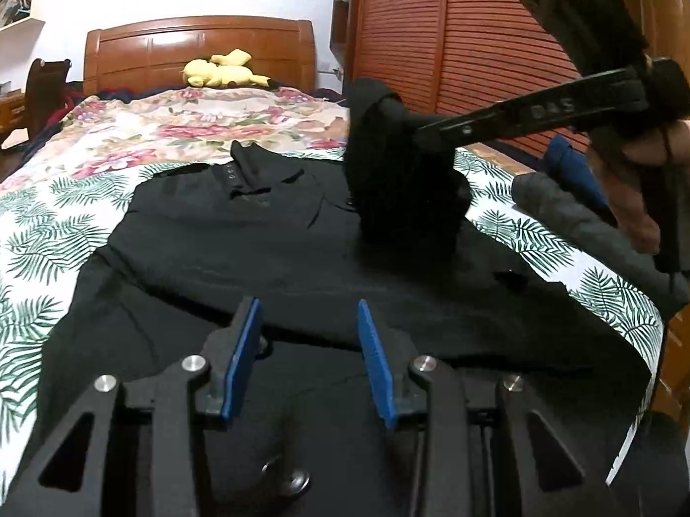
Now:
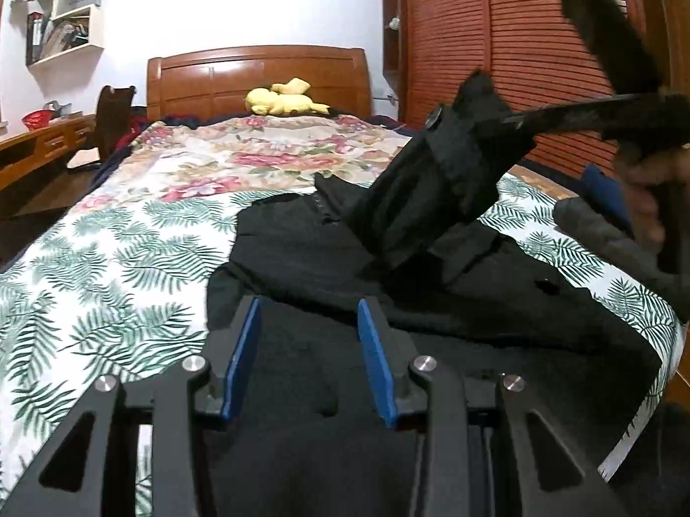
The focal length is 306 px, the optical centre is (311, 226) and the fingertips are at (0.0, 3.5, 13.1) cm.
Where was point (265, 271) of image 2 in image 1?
[140, 257]
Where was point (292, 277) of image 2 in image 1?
[171, 265]
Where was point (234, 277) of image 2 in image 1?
[108, 265]
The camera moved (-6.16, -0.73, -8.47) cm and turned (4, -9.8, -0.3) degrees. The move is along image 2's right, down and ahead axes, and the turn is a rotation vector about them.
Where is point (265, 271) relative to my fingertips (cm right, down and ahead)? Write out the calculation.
Same point in image 1: (140, 257)
Lens distortion: too large to triangulate
Depth by eye ≈ 36.2 cm
Right of the camera ≈ -5.6 cm
Down from the camera ≈ 5.4 cm
Offset = (right, down, depth) - fingertips = (-5.6, 5.4, 36.2) - (0.0, 3.5, 13.1) = (-5.6, 1.9, 23.1) cm
Between the fingers? no
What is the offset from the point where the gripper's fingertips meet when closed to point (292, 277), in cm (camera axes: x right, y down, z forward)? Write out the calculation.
Same point in image 1: (171, 265)
Lens distortion: too large to triangulate
Depth by eye ≈ 35.5 cm
Right of the camera = (x - centre x) · depth / focal length = (292 - 311) · 35.5 / 306 = -2.2 cm
Down from the camera = (y - centre y) · depth / focal length = (277 - 226) · 35.5 / 306 = 5.9 cm
Offset = (right, down, depth) - fingertips = (-2.2, 5.9, 35.5) - (0.0, 3.5, 13.1) = (-2.2, 2.4, 22.4) cm
Between the fingers? no
